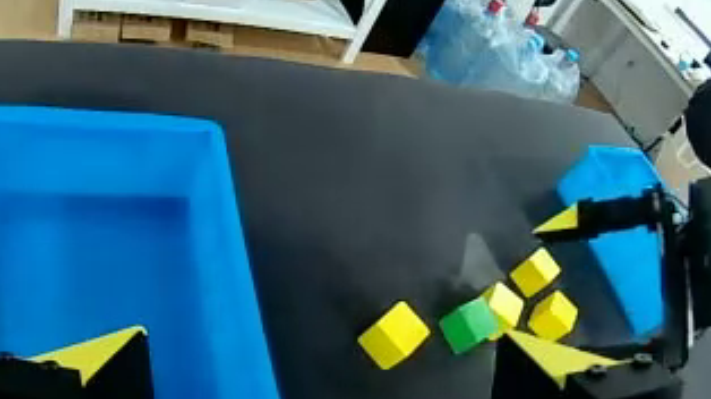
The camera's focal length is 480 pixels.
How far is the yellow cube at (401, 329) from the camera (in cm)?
31.7
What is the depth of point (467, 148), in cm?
52.3
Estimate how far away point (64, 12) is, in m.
1.331
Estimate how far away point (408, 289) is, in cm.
35.8
